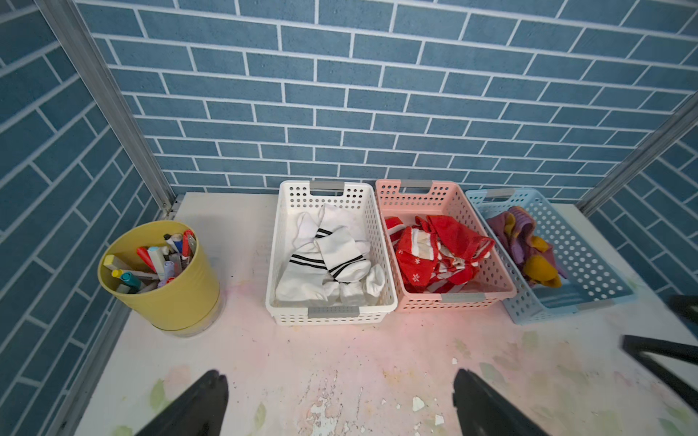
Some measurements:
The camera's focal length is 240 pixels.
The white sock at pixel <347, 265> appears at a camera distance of 50.3 cm.
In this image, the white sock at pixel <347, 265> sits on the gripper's right.
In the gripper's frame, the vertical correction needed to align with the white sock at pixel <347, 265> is 19.5 cm down.
